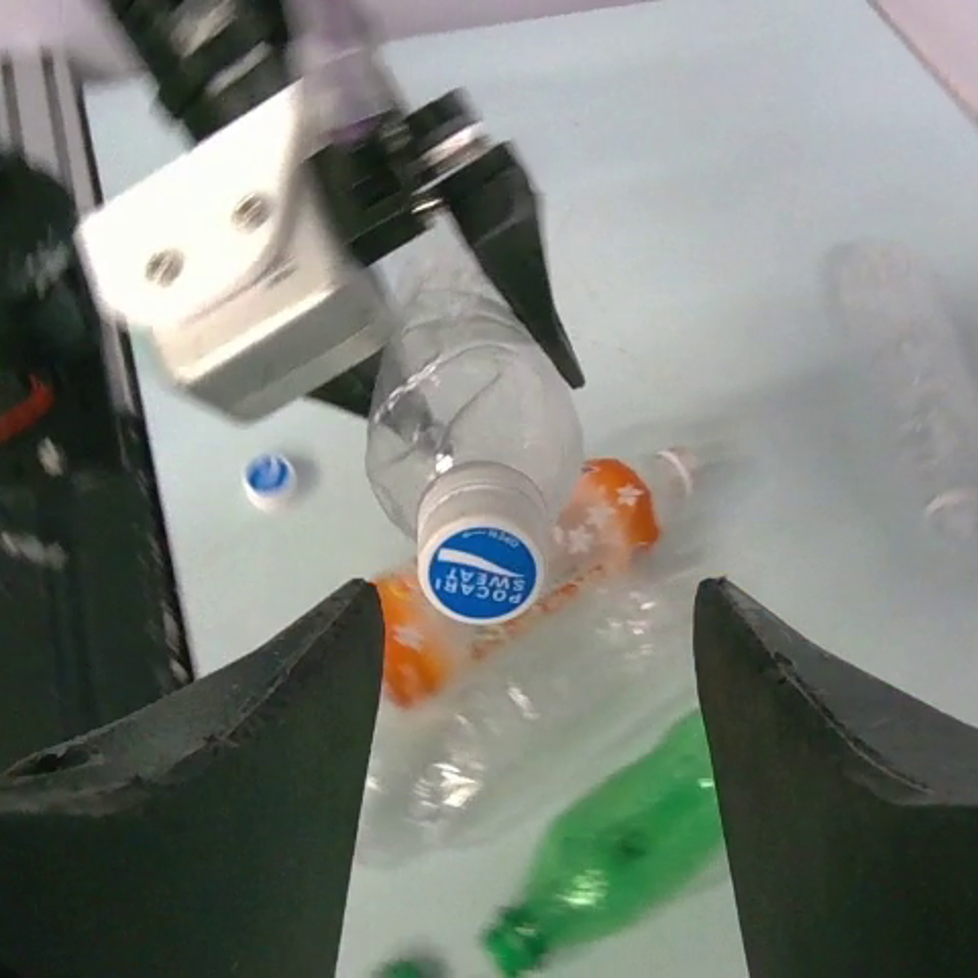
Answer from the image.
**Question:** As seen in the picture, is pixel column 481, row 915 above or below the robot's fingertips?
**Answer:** below

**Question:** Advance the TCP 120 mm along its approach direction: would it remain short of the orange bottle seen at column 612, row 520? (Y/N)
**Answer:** Y

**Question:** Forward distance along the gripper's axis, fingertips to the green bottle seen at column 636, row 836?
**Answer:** about 51 mm

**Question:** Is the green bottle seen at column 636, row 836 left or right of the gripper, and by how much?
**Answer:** right by 45 mm

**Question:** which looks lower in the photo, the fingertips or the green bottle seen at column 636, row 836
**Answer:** the green bottle seen at column 636, row 836

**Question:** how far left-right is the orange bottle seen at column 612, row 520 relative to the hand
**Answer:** right by 39 mm

